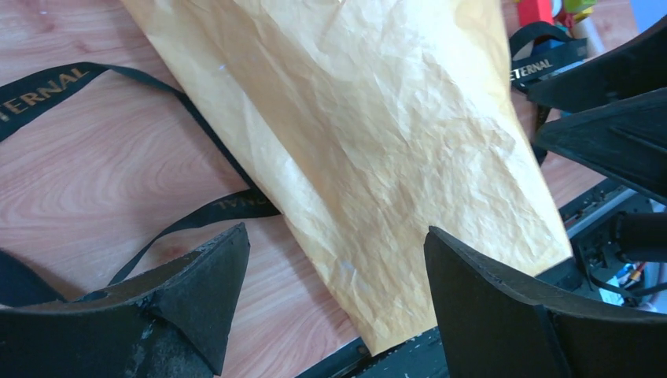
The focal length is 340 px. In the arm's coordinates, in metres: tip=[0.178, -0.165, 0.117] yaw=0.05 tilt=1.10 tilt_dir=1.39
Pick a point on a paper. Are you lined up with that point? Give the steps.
Paper: pixel (348, 92)
Going straight down, the gripper lands at: (272, 236)
Error right in the image ≈ 0.013 m
Error up in the image ≈ 0.073 m
Image right, in the arm's axes = (cos(yaw), sin(yaw)) = (cos(0.05), sin(0.05)) = (0.999, 0.050)
Image up, in the arm's axes = (-sin(yaw), cos(yaw)) = (-0.050, 0.999)
Move = error right * image right + error up * image up = 0.013 * (0.999, 0.050) + 0.073 * (-0.050, 0.999) = (0.009, 0.074) m
Goal = tip + move = (0.178, -0.165) + (0.009, 0.074) = (0.187, -0.091) m
Distance to move = sqrt(0.009^2 + 0.074^2) = 0.075 m
Lined up (within 0.02 m)? 0.075 >= 0.02, so no
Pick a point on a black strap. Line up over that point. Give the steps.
Black strap: pixel (31, 94)
Going straight down, the gripper lands at: (272, 236)
Error right in the image ≈ -0.147 m
Error up in the image ≈ 0.077 m
Image right, in the arm's axes = (cos(yaw), sin(yaw)) = (cos(0.05), sin(0.05)) = (0.999, 0.050)
Image up, in the arm's axes = (-sin(yaw), cos(yaw)) = (-0.050, 0.999)
Move = error right * image right + error up * image up = -0.147 * (0.999, 0.050) + 0.077 * (-0.050, 0.999) = (-0.151, 0.070) m
Goal = tip + move = (0.178, -0.165) + (-0.151, 0.070) = (0.027, -0.095) m
Distance to move = sqrt((-0.151)^2 + 0.070^2) = 0.166 m
Already lined up (within 0.02 m)? 0.166 >= 0.02, so no
